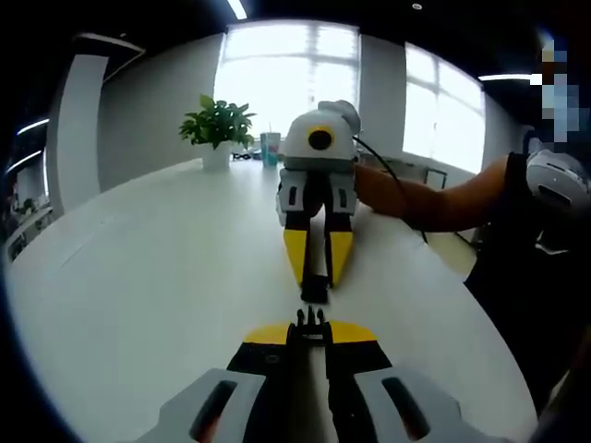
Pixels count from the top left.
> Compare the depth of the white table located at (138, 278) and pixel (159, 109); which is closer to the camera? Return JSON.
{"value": "white table located at (138, 278)"}
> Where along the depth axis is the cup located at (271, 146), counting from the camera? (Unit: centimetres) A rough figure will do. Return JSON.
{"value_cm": 76}
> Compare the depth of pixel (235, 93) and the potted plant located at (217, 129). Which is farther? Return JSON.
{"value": "pixel (235, 93)"}
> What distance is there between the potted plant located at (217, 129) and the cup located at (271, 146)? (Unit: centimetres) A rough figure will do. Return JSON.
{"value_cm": 26}
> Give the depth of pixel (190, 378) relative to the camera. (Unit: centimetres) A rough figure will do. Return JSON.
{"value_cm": 8}
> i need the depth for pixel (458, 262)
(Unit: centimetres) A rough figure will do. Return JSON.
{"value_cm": 162}
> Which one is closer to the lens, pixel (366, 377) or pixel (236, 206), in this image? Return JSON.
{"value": "pixel (366, 377)"}
